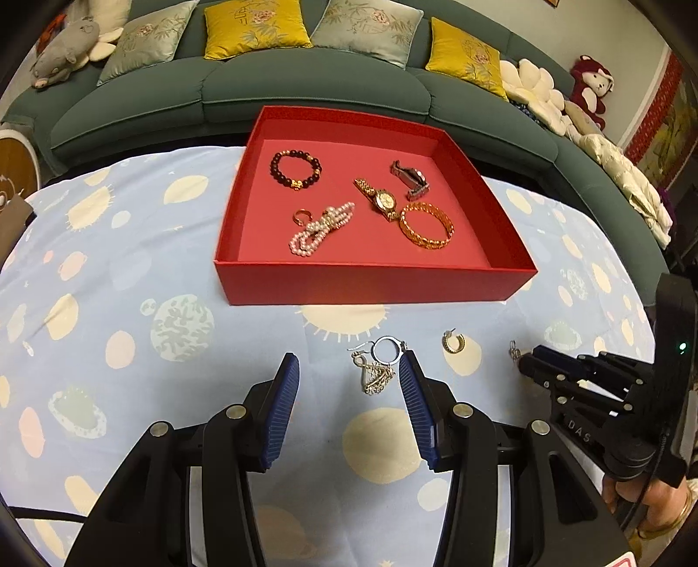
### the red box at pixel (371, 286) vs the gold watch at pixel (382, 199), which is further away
the gold watch

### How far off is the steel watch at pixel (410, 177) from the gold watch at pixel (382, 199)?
6.8 cm

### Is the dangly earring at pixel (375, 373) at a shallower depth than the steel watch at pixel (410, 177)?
yep

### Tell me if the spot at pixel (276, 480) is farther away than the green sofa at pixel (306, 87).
nope

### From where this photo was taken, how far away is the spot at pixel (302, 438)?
14.1 cm

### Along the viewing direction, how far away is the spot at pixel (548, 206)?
37.3 cm

